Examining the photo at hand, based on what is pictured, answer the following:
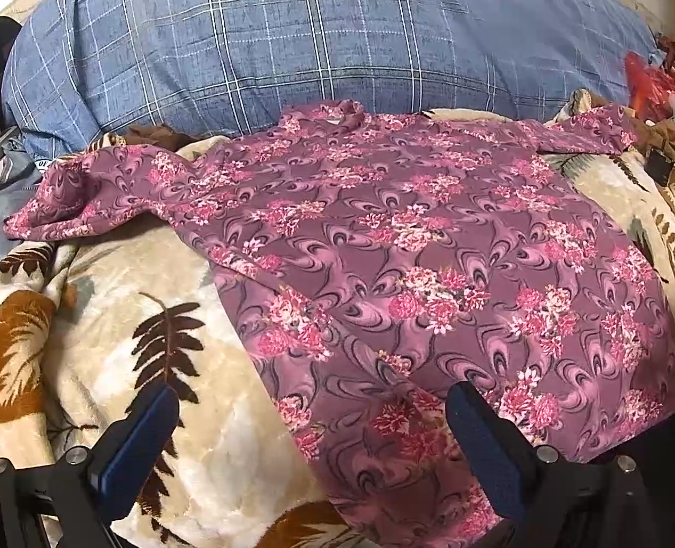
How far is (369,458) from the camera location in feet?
0.546

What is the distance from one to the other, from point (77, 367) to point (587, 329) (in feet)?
1.383

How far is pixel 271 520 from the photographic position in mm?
161

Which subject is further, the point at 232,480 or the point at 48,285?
the point at 48,285

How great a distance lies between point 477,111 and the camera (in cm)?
51.1

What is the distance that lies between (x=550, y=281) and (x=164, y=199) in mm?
388

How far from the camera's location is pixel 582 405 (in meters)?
0.163

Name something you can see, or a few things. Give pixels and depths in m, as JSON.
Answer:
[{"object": "cream leaf-print blanket", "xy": [115, 347], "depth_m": 0.221}, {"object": "big blue checked pillow", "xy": [328, 33], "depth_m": 0.421}]

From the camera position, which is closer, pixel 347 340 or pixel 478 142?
pixel 347 340

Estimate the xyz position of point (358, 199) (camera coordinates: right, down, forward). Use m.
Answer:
(0.020, -0.071, 0.306)

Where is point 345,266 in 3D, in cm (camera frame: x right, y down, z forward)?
(0.6, -0.6, 24.7)

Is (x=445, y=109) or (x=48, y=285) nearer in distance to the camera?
(x=48, y=285)

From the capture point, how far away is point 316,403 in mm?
183

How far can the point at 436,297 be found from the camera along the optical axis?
0.735 ft

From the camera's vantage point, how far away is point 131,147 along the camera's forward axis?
352 millimetres

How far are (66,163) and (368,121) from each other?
1.382 feet

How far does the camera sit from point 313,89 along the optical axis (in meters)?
0.459

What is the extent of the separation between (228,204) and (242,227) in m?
0.042
